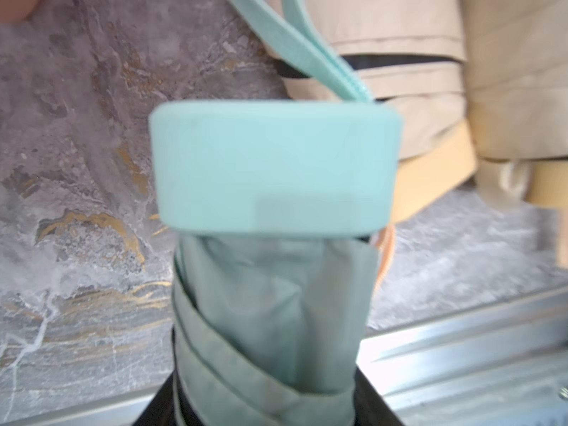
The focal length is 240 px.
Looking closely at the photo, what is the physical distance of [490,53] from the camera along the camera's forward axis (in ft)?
0.296

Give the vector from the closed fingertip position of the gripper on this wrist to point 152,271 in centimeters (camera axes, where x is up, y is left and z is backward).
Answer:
(2.3, 6.2, -2.7)

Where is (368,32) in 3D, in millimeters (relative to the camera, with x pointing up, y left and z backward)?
(52, -25, -76)

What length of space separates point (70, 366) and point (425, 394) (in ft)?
0.743

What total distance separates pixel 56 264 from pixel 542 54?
0.694ft

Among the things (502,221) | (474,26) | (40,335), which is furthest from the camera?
(502,221)

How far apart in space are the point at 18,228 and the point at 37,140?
0.140 ft

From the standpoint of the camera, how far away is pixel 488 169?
109 millimetres

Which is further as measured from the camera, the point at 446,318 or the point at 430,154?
the point at 446,318

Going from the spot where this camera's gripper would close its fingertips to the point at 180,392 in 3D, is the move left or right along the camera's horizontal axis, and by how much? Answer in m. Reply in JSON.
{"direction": "left", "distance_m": 0.020}

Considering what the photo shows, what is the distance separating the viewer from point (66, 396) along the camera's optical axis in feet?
0.423

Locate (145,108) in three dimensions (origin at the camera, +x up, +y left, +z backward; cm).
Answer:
(4.4, 6.4, -10.4)

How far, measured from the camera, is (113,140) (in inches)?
4.13

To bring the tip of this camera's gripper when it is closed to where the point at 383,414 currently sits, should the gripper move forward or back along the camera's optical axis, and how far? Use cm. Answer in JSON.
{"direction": "back", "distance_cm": 2.4}

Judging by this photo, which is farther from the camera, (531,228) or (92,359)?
(531,228)

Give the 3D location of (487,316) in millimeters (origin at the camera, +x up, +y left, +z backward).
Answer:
(-62, -130, -163)

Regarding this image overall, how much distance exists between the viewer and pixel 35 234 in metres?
0.108

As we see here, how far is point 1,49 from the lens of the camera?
91mm

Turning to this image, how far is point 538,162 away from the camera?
3.86 inches

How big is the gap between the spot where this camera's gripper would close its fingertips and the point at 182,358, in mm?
41

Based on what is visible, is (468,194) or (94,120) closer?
(94,120)

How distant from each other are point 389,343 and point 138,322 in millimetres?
152

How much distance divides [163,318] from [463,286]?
0.179 m

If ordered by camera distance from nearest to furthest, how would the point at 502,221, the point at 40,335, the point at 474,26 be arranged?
the point at 474,26
the point at 40,335
the point at 502,221

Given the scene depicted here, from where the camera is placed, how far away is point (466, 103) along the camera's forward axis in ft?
0.332

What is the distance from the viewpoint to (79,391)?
12.9 centimetres

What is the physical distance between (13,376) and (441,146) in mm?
244
